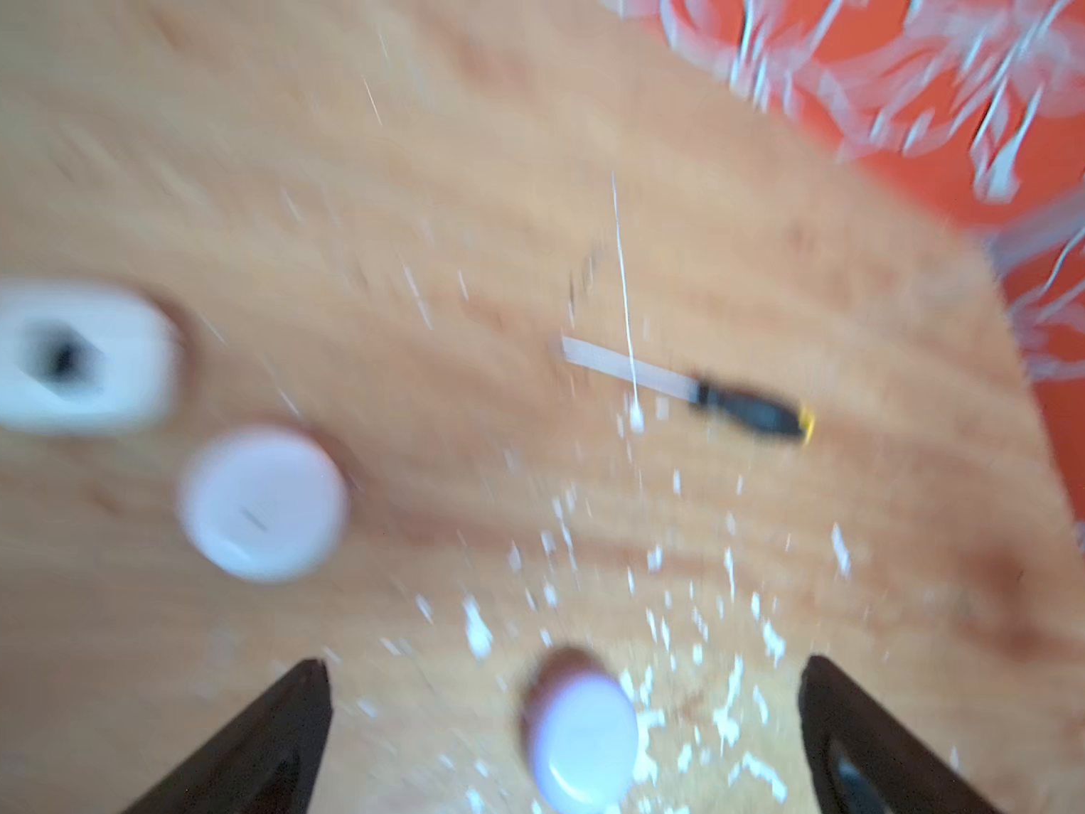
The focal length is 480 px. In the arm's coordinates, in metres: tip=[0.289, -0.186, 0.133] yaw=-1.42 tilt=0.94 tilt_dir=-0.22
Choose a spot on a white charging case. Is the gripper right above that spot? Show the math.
White charging case: pixel (62, 357)
Spot straight below the gripper: (420, 654)
Gap right in the image ≈ -0.129 m
Gap up in the image ≈ 0.087 m
Image right, in the arm's axes = (cos(yaw), sin(yaw)) = (cos(-1.42), sin(-1.42)) = (0.150, -0.989)
Image up, in the arm's axes = (-sin(yaw), cos(yaw)) = (0.989, 0.150)
Move = gap right * image right + gap up * image up = -0.129 * (0.150, -0.989) + 0.087 * (0.989, 0.150) = (0.067, 0.141) m
Target = tip + move = (0.289, -0.186) + (0.067, 0.141) = (0.356, -0.045) m
Distance to move = sqrt(0.067^2 + 0.141^2) = 0.156 m
Lined up (within 0.02 m)? 0.156 >= 0.02, so no
